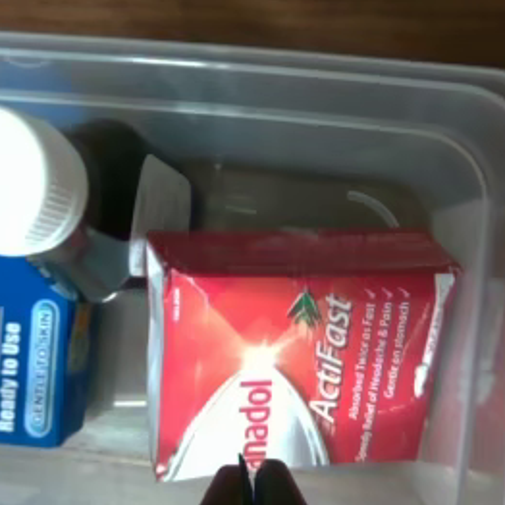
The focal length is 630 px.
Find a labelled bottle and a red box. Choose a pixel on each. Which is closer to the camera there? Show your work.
Labelled bottle: at (45, 195), depth ≈ 12.5 cm
Red box: at (297, 315), depth ≈ 16.5 cm
Comparison: 12.5 < 16.5
Answer: labelled bottle
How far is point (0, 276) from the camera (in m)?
0.210
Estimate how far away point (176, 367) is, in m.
0.166
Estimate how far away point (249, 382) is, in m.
0.168
